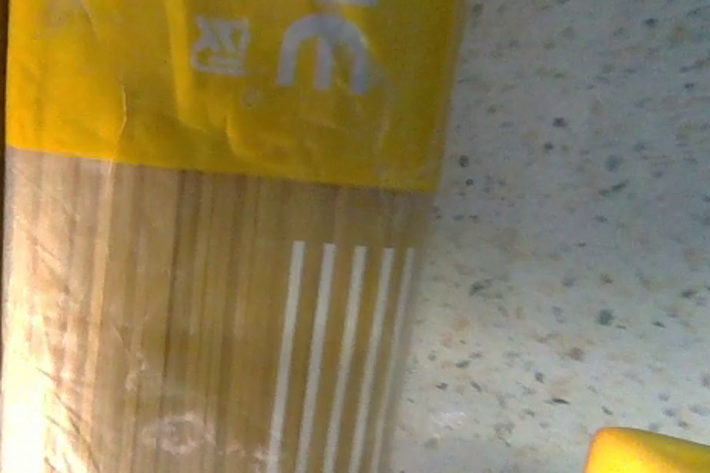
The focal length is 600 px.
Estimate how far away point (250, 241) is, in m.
0.107
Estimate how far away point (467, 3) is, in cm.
11.8
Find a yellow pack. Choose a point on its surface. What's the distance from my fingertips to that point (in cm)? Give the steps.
Where the fingertips would meet: at (288, 462), depth ≈ 9.3 cm
Yellow pack: at (254, 20), depth ≈ 9.8 cm
Forward = object depth − fingertip depth = 9.8 − 9.3 = 0.5 cm
Right of the fingertips ≈ -0.5 cm
Down from the fingertips ≈ -7.1 cm
Distance = √(forward² + right² + down²) = √(0.5² + (-0.5)² + (-7.1)²) = 7.1 cm
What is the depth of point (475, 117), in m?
0.124
